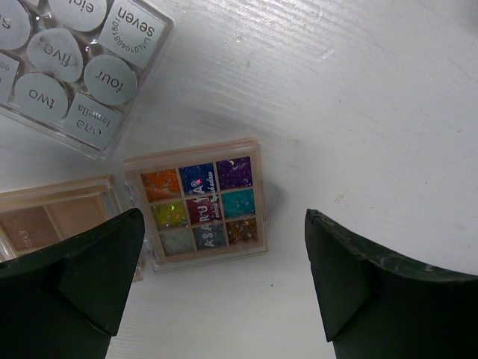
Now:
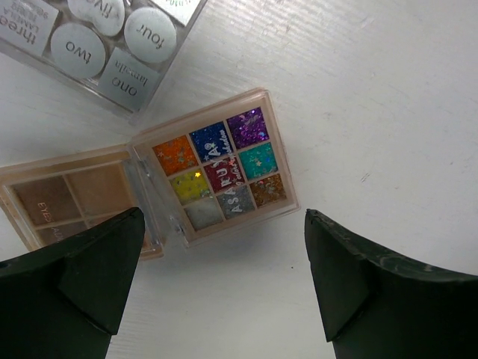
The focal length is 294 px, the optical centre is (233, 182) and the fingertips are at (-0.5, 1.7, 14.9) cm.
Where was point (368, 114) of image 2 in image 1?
[337, 140]
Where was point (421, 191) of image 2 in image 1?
[397, 209]
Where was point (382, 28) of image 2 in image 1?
[345, 58]
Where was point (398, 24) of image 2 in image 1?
[360, 53]
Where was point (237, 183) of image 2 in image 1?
[214, 221]
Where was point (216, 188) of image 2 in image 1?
[193, 221]
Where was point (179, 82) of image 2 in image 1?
[145, 119]
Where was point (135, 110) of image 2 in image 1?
[101, 148]
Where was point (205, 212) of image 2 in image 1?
[178, 240]
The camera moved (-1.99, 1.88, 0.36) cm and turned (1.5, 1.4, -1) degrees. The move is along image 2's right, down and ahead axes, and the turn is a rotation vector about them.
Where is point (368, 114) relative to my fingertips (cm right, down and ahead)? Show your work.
Same point in image 1: (337, 140)
Lens distortion: small
Without the rotation = (337, 140) rotated by (-1.5, -1.4, 1) degrees = (329, 150)
Shift in x = 329 − 368 = -39 px
Pixels from centre = 329 − 233 = 96 px
Depth = (focal length × move right − pixels from centre × move ahead) / shift = (294 × (-1.99) − 96 × 0.36) / (-39) = (-585.06 − 34.56) / (-39) = -619.62 / (-39) = 15.9 cm
Right of the camera = (x − centre x) × depth / focal length = (368 − 233) × 15.9 / 294 = 7.3 cm
Down from the camera = (y − centre y) × depth / focal length = (114 − 182) × 15.9 / 294 = -3.7 cm
From the fingertips = (right, down, depth) − fingertips = (7.3, -3.7, 15.9) − (-0.5, 1.7, 14.9) = (7.8, -5.4, 1.0) cm
Would closing now pinch that exact spot? no
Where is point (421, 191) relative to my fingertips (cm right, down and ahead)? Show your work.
Same point in image 1: (397, 209)
Lens distortion: small
Without the rotation = (397, 209) rotated by (-1.5, -1.4, 1) degrees = (388, 219)
Shift in x = 388 − 421 = -33 px
Pixels from centre = 388 − 233 = 155 px
Depth = (focal length × move right − pixels from centre × move ahead) / shift = (294 × (-1.99) − 155 × 0.36) / (-33) = (-585.06 − 55.8) / (-33) = -640.86 / (-33) = 19.4 cm
Right of the camera ≈ 12.6 cm
Down from the camera ≈ 0.6 cm
From the fingertips = (right, down, depth) − fingertips = (12.6, 0.6, 19.4) − (-0.5, 1.7, 14.9) = (13.1, -1.1, 4.5) cm
Would closing now pinch that exact spot? no
